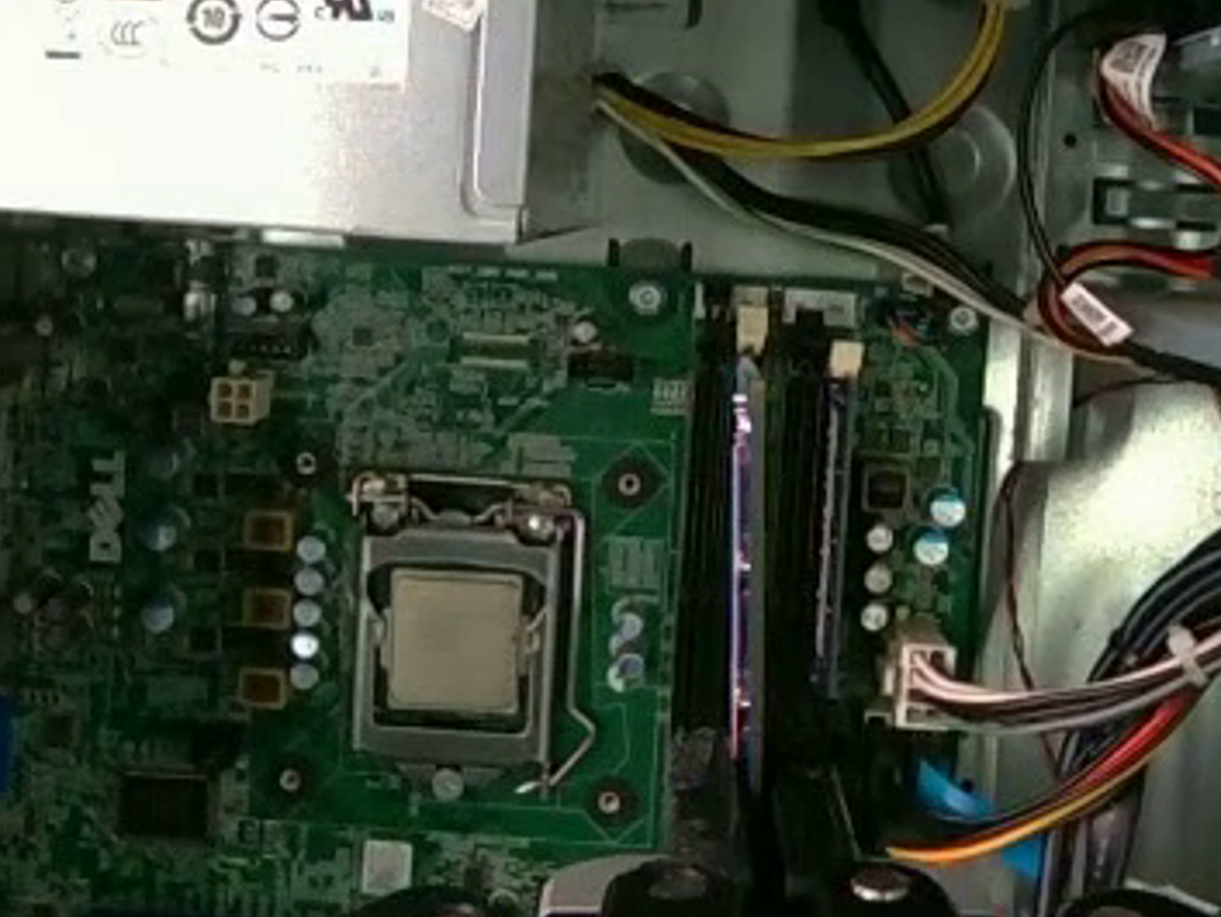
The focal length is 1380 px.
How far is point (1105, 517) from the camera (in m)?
0.332
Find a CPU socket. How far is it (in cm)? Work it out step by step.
Position in the image: (458, 586)
Endpoints: (450, 762), (469, 510)
Size in the image = sqrt((469 - 450)**2 + (762 - 510)**2) = 253 px
Actual size ~ 5.8 cm
Distance = focal length * actual size / size in the image = 1380 * 5.8 / 253 = 31.6 cm
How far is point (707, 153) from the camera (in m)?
0.304
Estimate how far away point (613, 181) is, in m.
0.326
